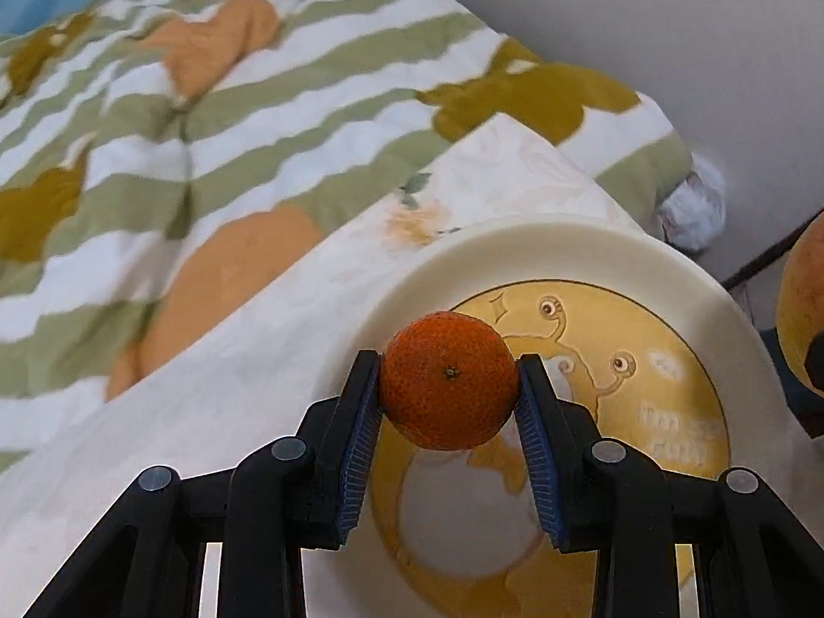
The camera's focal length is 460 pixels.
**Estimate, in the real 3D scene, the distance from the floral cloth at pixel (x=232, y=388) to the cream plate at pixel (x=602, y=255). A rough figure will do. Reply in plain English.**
The 3D distance between the floral cloth at pixel (x=232, y=388) and the cream plate at pixel (x=602, y=255) comes to 17 cm.

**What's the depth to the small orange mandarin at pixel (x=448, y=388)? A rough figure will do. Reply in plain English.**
Along the camera's viewing axis, the small orange mandarin at pixel (x=448, y=388) is 10 cm out.

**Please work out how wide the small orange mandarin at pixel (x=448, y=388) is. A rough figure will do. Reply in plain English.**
The estimated width of the small orange mandarin at pixel (x=448, y=388) is 3 cm.

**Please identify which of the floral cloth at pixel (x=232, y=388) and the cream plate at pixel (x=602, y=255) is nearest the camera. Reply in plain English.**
Between the cream plate at pixel (x=602, y=255) and the floral cloth at pixel (x=232, y=388), the nearer to the camera turns out to be the floral cloth.

